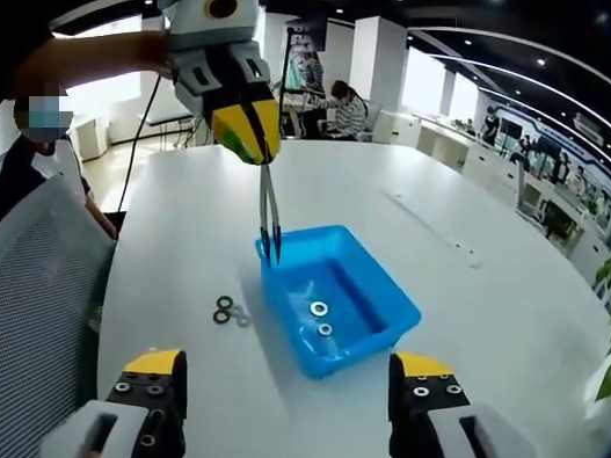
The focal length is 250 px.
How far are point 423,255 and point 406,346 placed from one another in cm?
19.1

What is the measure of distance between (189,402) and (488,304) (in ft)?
1.39

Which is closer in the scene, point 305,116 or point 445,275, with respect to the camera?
point 445,275

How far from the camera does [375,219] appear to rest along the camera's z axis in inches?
18.16

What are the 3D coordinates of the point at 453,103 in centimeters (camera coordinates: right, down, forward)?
(358.0, -304.5, 453.3)

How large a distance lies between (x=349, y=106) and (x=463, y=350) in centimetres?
234.5

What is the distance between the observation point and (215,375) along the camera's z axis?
0.19m

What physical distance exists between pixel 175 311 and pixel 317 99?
7.904 feet

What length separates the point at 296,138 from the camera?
2.42 m

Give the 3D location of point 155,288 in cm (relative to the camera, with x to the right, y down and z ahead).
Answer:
(-18.6, 7.2, 25.9)

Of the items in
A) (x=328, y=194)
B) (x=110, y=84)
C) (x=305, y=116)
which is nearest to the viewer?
(x=328, y=194)

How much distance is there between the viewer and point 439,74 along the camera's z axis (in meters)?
4.11

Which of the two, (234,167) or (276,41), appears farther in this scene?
(276,41)

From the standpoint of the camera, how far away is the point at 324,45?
1.50 m

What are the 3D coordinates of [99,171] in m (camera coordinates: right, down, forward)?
(-2.741, -0.846, 2.362)

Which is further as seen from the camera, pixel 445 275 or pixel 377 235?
pixel 377 235

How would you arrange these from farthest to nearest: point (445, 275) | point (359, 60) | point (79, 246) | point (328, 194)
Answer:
point (359, 60) > point (328, 194) > point (445, 275) > point (79, 246)

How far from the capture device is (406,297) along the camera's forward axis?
9.00 inches

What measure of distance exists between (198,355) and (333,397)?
0.14m

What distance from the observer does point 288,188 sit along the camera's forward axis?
528 millimetres

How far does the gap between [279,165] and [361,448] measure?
0.63 meters

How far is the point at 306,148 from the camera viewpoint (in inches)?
32.11

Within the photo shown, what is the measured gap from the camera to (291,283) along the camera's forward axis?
29.6 centimetres
